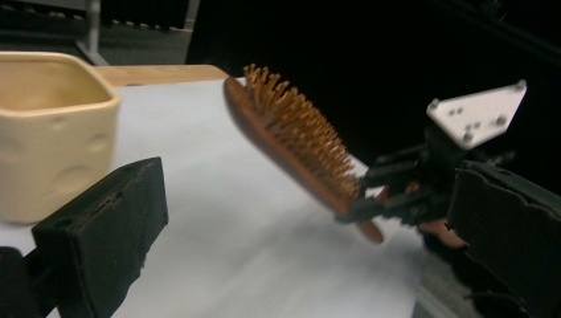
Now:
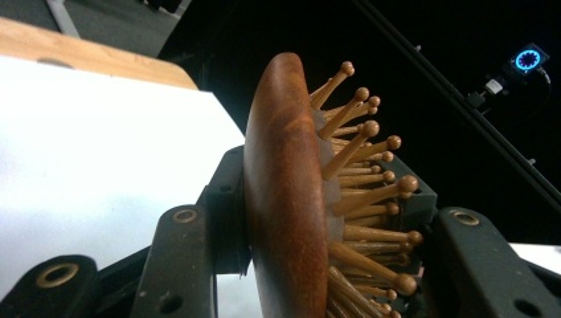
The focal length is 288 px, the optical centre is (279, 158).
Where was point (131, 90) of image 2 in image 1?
[189, 89]
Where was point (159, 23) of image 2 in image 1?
[174, 41]
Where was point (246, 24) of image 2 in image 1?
[251, 14]
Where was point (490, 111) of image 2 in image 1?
[507, 15]
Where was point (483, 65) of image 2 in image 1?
out of view
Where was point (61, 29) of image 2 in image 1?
hidden
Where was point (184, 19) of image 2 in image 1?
[196, 29]
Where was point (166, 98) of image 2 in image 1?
[213, 89]
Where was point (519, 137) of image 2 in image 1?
[547, 28]
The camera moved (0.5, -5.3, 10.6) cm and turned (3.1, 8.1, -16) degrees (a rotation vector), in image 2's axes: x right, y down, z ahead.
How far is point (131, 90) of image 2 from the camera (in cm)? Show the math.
Same point in image 1: (189, 89)
Lens distortion: small
Without the rotation = (189, 89) rotated by (-3.1, -8.1, 16) degrees = (166, 73)
Shift in x = 166 - 131 = 35 px
Pixels from centre = 166 - 279 = -113 px
Depth = (focal length × move right - pixels from centre × move ahead) / shift = (288 × 0.5 - (-113) × 10.6) / 35 = (144 - (-1197.8)) / 35 = 1341.8 / 35 = 38.3 cm
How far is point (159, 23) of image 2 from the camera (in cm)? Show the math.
Same point in image 1: (174, 41)
Lens distortion: small
Without the rotation = (174, 41) rotated by (-3.1, -8.1, 16) degrees = (165, 22)
Shift in x = 165 - 159 = 6 px, too small to triangulate
Depth by eye ≈ 205.5 cm
